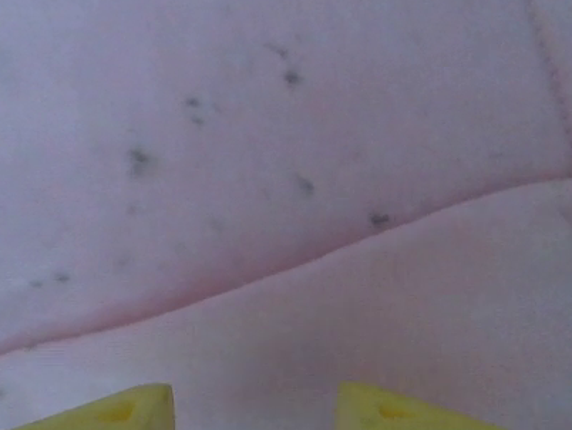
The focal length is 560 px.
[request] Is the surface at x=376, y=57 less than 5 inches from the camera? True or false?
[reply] True.
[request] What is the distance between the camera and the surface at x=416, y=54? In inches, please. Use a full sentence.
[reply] From the viewpoint of this photo, the surface at x=416, y=54 is 3.7 inches away.
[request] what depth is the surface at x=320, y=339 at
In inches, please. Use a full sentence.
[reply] The surface at x=320, y=339 appears at a camera distance of 4.1 inches.
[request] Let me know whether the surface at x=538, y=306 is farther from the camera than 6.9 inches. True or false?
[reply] False.
